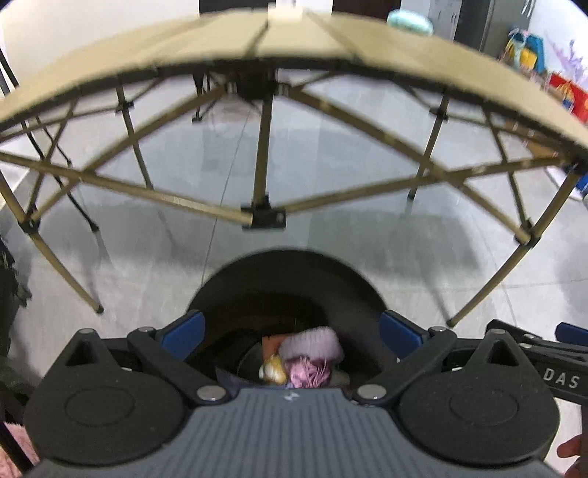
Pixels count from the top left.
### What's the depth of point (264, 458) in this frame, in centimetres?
The depth is 4.0cm.

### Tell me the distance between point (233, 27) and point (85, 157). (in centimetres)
My estimate is 115.0cm.

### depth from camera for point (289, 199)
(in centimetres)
76.3cm.

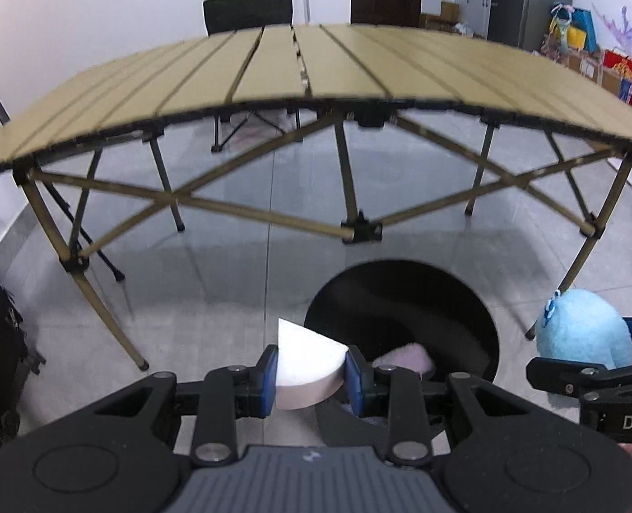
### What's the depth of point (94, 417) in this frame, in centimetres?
The depth is 6.0cm.

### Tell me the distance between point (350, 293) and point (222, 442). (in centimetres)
My estimate is 37.4cm.

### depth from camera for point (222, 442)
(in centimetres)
6.2cm.

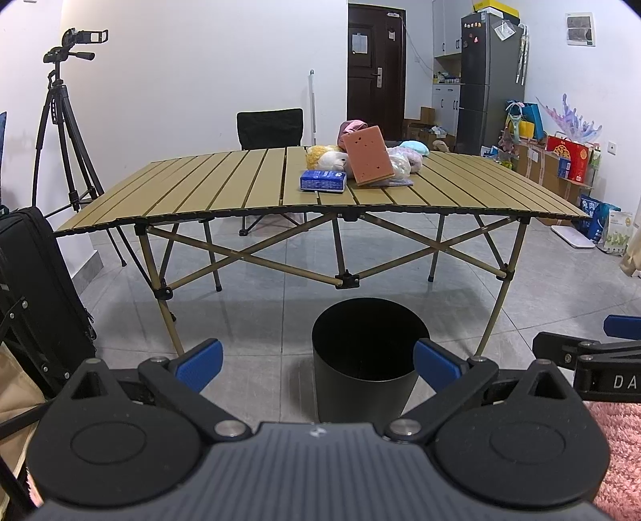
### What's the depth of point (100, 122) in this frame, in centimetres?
The depth is 164.9cm.

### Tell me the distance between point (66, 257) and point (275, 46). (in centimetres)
My estimate is 175.2cm.

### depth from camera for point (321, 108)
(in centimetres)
184.1cm.

